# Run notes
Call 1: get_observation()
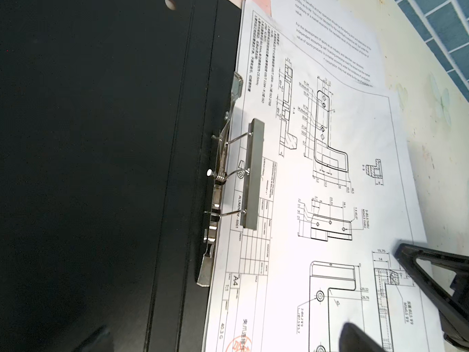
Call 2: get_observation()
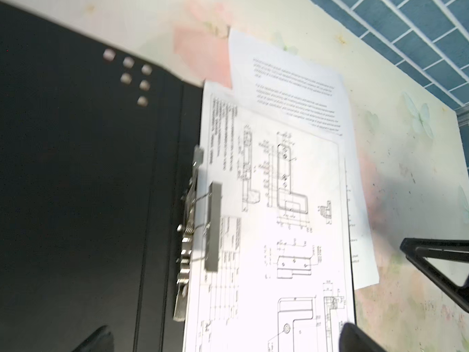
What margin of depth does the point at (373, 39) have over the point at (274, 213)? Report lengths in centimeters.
24.3 cm
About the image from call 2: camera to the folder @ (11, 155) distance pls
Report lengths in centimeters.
14.3 cm
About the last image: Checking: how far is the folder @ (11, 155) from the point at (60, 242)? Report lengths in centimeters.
6.0 cm
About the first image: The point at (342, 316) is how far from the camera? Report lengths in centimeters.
20.0 cm
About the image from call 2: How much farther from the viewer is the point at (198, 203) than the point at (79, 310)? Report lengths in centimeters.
6.4 cm
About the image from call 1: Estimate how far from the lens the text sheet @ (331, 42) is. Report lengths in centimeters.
28.2 cm
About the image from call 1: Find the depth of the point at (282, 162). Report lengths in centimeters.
19.7 cm
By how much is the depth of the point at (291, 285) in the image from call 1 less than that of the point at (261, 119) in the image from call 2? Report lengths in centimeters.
9.4 cm
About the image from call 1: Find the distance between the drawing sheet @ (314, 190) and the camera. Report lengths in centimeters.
21.3 cm
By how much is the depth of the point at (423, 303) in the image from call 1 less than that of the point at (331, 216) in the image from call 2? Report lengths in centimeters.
7.0 cm
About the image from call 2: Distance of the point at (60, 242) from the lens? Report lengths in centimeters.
14.4 cm
